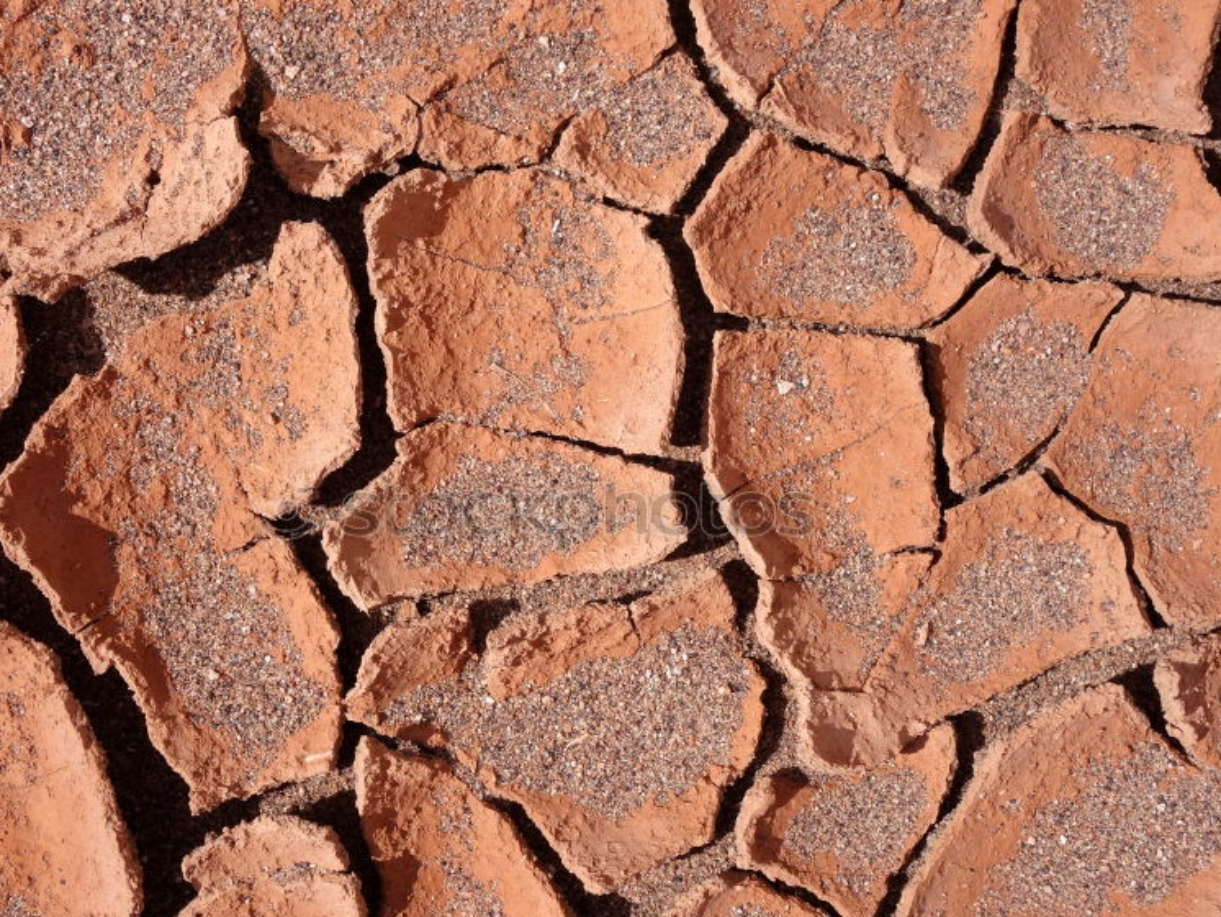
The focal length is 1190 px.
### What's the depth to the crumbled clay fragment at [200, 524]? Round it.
34cm

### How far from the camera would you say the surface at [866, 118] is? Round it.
35cm

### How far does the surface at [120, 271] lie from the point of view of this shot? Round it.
34cm

